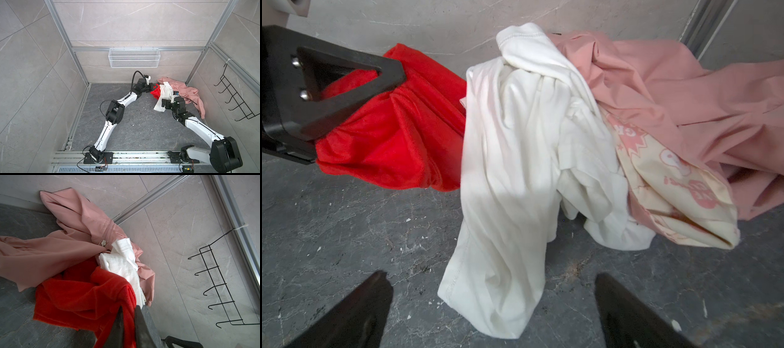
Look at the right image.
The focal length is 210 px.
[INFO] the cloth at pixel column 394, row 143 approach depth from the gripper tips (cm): 9
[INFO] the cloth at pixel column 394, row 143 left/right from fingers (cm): 7 left
